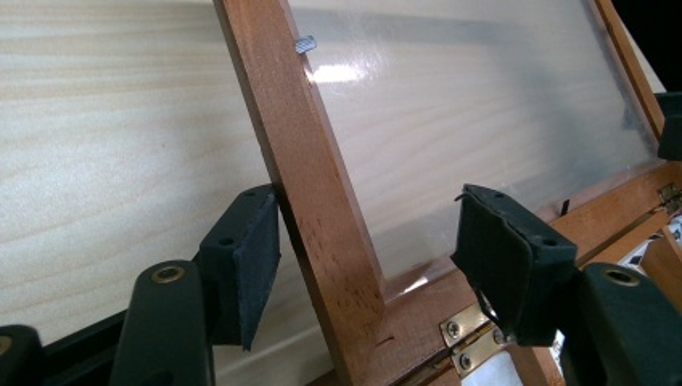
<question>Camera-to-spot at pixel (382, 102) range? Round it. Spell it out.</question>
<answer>nineteen centimetres</answer>
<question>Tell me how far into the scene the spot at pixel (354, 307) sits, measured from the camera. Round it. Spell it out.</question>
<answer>eight centimetres</answer>
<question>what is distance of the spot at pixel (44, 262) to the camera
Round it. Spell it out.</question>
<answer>eleven centimetres</answer>
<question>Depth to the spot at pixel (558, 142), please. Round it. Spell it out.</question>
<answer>twenty-six centimetres</answer>
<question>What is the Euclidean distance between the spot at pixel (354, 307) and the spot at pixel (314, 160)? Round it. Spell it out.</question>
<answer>four centimetres</answer>
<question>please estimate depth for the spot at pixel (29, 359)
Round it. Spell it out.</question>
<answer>five centimetres</answer>
